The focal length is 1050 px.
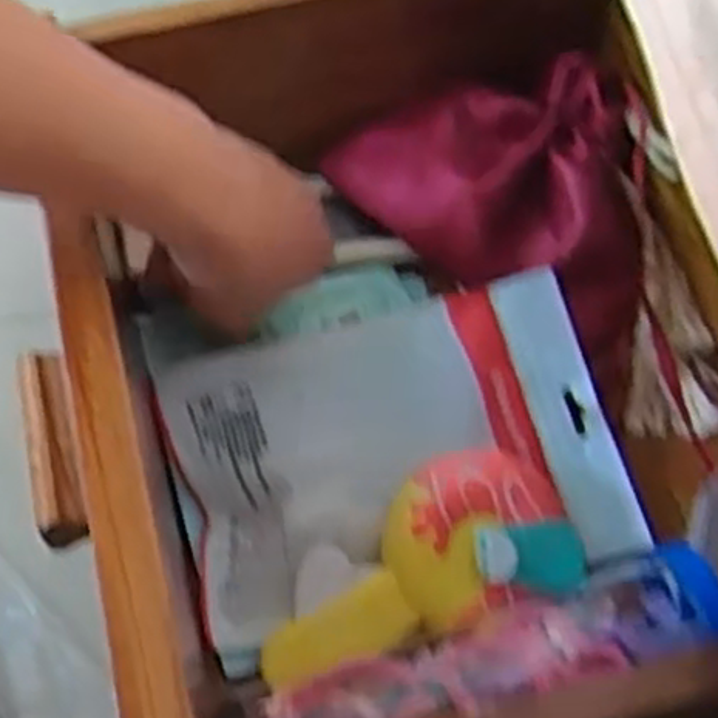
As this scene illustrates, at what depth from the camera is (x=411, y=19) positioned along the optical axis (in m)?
0.480

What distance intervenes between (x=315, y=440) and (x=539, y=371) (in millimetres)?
105

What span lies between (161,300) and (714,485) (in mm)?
260

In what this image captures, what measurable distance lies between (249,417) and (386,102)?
0.179 meters

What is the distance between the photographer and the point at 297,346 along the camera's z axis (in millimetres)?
451

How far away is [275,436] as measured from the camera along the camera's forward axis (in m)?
0.430

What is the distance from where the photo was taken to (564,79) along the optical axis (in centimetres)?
50.9

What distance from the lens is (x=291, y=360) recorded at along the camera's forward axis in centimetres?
44.8

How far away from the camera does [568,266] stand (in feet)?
1.594

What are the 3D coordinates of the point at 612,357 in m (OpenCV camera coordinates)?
(0.118, -0.001, 0.496)

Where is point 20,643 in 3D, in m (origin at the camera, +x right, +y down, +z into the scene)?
(-0.143, 0.120, 0.444)

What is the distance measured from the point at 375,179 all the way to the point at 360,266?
4.3cm

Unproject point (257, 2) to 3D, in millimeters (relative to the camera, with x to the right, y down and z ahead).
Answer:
(-45, -156, 456)

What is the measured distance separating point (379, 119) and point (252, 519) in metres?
0.212

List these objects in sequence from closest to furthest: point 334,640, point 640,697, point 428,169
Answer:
1. point 640,697
2. point 334,640
3. point 428,169

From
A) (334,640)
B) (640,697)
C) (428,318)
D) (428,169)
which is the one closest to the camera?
(640,697)

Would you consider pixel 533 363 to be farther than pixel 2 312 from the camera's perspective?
No

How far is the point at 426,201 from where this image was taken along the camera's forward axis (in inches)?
19.88

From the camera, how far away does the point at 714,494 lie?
17.56 inches

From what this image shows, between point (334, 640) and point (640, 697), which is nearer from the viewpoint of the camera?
point (640, 697)

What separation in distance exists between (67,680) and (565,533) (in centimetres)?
21.3

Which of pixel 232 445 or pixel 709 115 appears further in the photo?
pixel 232 445

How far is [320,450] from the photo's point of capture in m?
0.427
